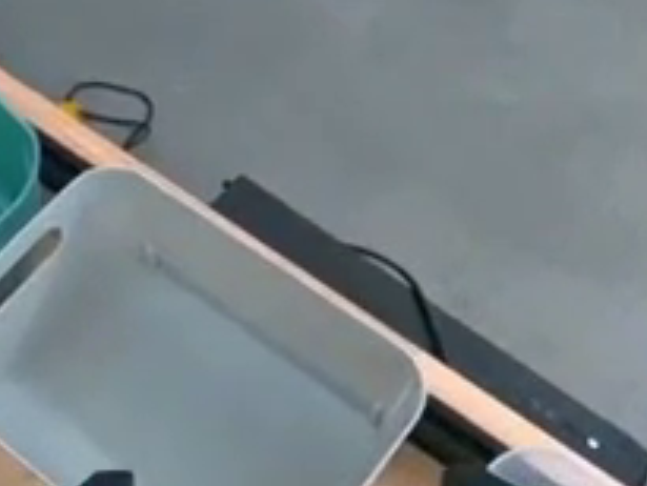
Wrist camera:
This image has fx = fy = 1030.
viewer distance to pixel (288, 481) ... 49.7 cm
viewer distance to pixel (332, 298) ... 46.2 cm
viewer distance to pixel (14, 118) ... 50.2 cm
